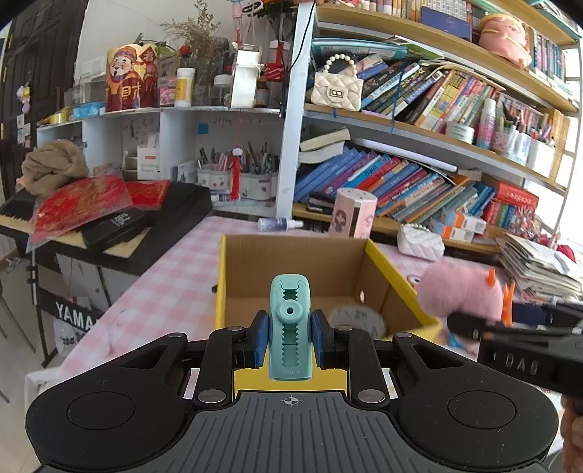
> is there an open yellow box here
Yes.
